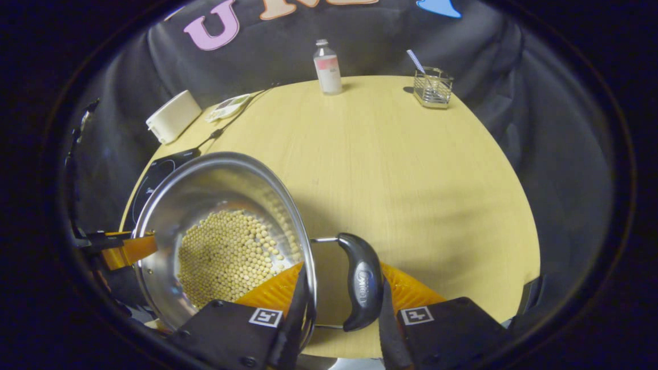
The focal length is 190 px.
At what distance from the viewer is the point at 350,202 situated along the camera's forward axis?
0.867 feet

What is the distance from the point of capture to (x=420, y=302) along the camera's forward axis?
0.231ft

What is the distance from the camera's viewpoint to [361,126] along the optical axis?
36.4 cm

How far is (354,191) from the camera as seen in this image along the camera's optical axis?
0.27 meters

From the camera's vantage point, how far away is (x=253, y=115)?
492 mm

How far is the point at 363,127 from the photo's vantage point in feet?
1.18

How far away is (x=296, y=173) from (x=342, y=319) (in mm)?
268

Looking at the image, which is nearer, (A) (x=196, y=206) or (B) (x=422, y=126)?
(A) (x=196, y=206)

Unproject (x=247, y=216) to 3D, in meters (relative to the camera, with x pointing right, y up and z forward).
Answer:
(-0.103, -0.044, 0.214)

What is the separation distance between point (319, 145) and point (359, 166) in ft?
0.33

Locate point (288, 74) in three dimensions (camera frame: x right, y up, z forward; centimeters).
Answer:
(-15.9, 47.6, 56.7)

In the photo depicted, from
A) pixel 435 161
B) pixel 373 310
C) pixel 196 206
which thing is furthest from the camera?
pixel 435 161

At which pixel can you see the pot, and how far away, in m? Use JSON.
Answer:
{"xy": [217, 184], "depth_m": 0.197}

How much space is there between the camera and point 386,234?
0.23 meters

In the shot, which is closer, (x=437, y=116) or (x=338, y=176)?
(x=338, y=176)

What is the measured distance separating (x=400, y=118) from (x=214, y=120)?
0.61 meters

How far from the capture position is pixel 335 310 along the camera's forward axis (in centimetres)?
17.7

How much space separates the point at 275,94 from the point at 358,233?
586 mm
